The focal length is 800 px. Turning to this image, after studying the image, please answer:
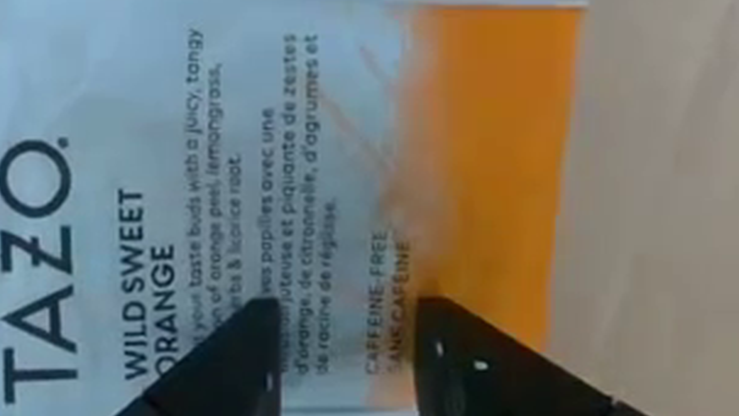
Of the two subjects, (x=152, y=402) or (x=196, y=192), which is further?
(x=196, y=192)

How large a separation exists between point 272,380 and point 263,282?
0.070 ft

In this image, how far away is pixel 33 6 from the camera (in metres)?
0.10

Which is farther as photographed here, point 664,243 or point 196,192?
point 664,243

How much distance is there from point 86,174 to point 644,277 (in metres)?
0.08

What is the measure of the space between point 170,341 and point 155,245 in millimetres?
13

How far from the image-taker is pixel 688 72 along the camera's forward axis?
0.406 ft

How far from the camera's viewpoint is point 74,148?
3.84 inches

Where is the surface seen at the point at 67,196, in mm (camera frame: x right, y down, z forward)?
(-39, -1, 97)

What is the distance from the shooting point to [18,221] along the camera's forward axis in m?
0.10

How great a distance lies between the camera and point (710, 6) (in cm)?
12.5

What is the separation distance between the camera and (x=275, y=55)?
10.3cm

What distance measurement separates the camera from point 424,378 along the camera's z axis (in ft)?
0.30

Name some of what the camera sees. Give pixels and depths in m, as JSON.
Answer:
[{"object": "white-and-orange tea sachet", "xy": [192, 187], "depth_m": 0.101}]

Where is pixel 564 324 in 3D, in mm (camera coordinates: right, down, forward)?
(27, 17, 119)

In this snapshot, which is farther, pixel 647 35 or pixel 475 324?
pixel 647 35

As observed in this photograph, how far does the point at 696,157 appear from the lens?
0.410 feet

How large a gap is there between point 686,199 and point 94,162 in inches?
3.37
